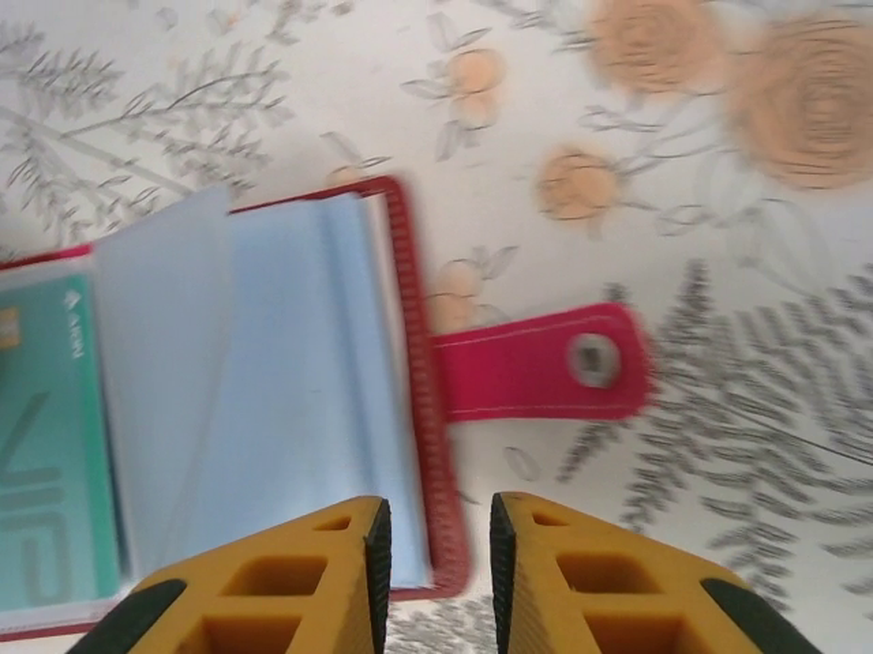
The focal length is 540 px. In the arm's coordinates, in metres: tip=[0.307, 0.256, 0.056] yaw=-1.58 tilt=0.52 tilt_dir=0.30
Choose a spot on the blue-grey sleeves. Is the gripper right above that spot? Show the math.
Blue-grey sleeves: at (274, 395)
Where the gripper would land: (469, 467)
Offset right in the image: about -0.047 m
Offset up in the image: about 0.019 m
Image right, in the arm's axes = (cos(yaw), sin(yaw)) = (cos(-1.58), sin(-1.58)) = (-0.009, -1.000)
Image up, in the arm's axes = (-sin(yaw), cos(yaw)) = (1.000, -0.009)
Move = offset right * image right + offset up * image up = -0.047 * (-0.009, -1.000) + 0.019 * (1.000, -0.009) = (0.019, 0.047) m
Target = tip + move = (0.307, 0.256) + (0.019, 0.047) = (0.326, 0.303) m
Distance to move = sqrt(0.019^2 + 0.047^2) = 0.051 m
Lined up (within 0.02 m)? 0.051 >= 0.02, so no
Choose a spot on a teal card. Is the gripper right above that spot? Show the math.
Teal card: at (48, 451)
Where the gripper would land: (469, 467)
Offset right in the image: about -0.112 m
Offset up in the image: about 0.003 m
Image right, in the arm's axes = (cos(yaw), sin(yaw)) = (cos(-1.58), sin(-1.58)) = (-0.009, -1.000)
Image up, in the arm's axes = (-sin(yaw), cos(yaw)) = (1.000, -0.009)
Move = offset right * image right + offset up * image up = -0.112 * (-0.009, -1.000) + 0.003 * (1.000, -0.009) = (0.004, 0.112) m
Target = tip + move = (0.307, 0.256) + (0.004, 0.112) = (0.311, 0.368) m
Distance to move = sqrt(0.004^2 + 0.112^2) = 0.112 m
Lined up (within 0.02 m)? 0.112 >= 0.02, so no
